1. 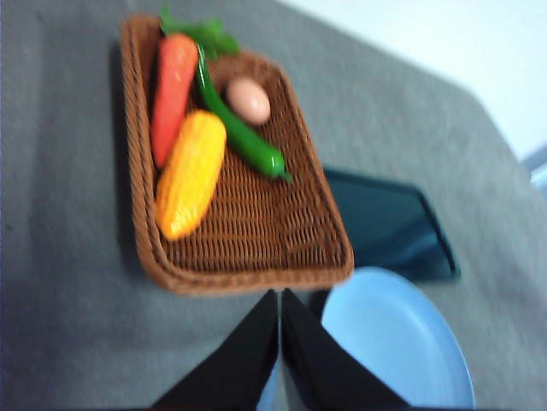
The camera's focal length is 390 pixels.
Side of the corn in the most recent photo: left.
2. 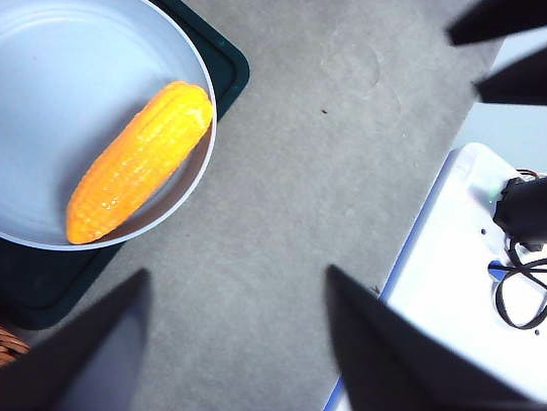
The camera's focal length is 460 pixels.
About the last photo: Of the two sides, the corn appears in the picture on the left.
